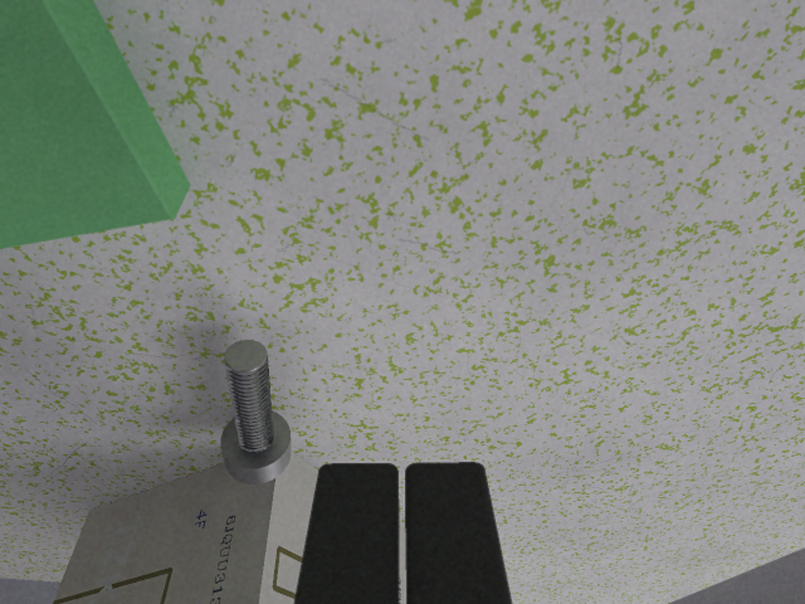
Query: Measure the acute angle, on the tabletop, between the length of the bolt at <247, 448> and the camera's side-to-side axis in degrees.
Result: 82°.
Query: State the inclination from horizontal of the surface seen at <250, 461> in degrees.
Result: 90°.
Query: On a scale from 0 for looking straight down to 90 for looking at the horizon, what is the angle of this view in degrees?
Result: 44°.
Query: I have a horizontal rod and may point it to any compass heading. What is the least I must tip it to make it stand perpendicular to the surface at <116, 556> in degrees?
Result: 0°.
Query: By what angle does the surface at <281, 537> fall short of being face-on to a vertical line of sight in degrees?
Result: 90°.
